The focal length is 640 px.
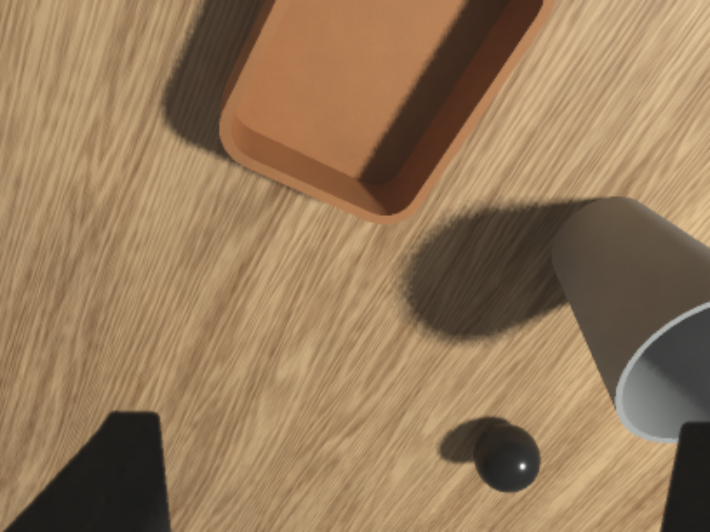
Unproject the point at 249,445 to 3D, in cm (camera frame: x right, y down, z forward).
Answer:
(-6.6, 11.3, 40.5)

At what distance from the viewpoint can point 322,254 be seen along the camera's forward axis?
0.332 m

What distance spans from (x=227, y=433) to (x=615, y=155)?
274 millimetres

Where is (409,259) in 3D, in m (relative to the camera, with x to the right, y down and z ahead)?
(0.029, -0.003, 0.341)

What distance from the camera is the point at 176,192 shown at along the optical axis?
0.303 m

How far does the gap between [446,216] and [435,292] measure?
0.049 meters

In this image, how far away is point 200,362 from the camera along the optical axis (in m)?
0.362

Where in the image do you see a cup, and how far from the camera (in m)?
(651, 291), 0.263 m

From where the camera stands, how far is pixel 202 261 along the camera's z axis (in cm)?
32.6

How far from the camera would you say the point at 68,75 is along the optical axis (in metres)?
0.268

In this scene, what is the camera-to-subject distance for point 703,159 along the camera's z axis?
1.079ft

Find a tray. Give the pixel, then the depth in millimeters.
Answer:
(381,39), 272 millimeters

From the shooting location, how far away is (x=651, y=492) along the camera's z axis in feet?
1.623

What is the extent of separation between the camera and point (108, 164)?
29.1 cm

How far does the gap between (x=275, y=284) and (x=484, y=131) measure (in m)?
0.132

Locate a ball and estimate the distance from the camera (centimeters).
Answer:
(507, 458), 39.2 centimeters
